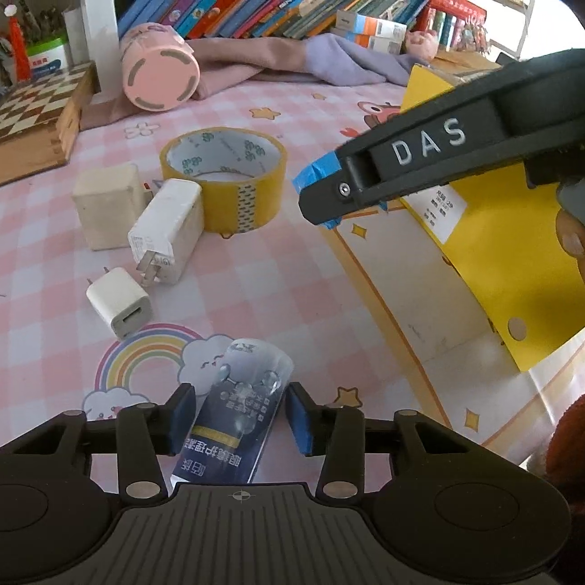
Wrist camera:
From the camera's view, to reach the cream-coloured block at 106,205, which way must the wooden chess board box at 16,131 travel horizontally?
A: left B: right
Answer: B: right
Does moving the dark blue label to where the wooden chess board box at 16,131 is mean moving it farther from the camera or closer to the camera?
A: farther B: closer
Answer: A: farther
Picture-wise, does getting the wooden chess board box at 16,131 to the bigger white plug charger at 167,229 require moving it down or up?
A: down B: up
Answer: A: down
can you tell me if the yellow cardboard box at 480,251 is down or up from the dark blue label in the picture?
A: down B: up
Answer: B: up
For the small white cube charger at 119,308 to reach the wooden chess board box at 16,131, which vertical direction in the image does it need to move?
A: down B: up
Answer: B: up
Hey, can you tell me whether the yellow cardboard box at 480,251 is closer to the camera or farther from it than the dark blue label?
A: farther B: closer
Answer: A: farther
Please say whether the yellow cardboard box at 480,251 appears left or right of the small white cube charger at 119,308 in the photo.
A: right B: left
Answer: A: right
